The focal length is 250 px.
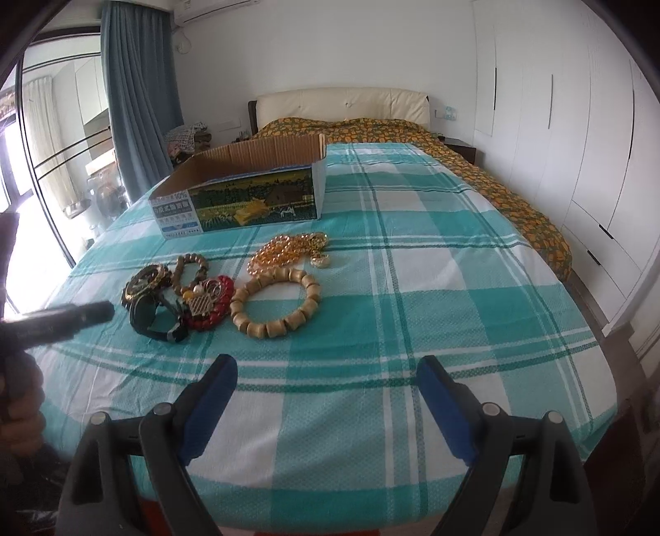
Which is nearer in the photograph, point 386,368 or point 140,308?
point 386,368

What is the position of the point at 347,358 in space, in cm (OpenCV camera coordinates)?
(1.8, 5.9, 19.7)

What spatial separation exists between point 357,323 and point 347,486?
0.447 feet

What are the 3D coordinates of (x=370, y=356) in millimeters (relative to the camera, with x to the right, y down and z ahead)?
(36, 57, 196)

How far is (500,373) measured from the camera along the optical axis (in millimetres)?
165

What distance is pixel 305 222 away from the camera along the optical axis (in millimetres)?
357

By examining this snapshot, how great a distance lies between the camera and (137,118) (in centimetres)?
116.0

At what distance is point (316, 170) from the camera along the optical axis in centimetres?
31.5

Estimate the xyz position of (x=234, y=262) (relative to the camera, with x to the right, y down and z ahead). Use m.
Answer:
(-0.113, -0.028, 0.303)

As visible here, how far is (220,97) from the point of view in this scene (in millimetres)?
1903

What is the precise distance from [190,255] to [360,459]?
1.032 ft

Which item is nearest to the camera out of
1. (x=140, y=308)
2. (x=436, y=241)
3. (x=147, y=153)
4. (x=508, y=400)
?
(x=508, y=400)

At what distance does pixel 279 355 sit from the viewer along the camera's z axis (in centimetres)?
20.3

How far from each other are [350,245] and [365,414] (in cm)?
20.5

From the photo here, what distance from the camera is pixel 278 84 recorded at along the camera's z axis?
1.871 metres

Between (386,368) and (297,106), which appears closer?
(386,368)

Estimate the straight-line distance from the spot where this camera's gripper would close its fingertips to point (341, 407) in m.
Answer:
0.064

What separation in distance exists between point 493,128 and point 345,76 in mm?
1559

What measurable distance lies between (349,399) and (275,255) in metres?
0.186

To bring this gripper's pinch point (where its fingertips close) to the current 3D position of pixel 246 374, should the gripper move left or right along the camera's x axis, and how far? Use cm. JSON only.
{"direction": "left", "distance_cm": 6.6}

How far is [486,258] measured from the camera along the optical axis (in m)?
0.271

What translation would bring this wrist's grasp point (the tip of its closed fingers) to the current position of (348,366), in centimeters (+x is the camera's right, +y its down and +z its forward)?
(1.7, 2.8, 6.2)

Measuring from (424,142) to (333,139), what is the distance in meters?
0.779

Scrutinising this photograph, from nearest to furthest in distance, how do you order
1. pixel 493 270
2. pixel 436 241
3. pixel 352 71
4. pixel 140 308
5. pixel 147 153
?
pixel 140 308 < pixel 493 270 < pixel 436 241 < pixel 147 153 < pixel 352 71

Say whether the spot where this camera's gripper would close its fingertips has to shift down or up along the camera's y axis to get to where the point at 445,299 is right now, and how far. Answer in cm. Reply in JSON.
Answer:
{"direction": "up", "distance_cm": 2.3}

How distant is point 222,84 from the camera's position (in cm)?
180.1
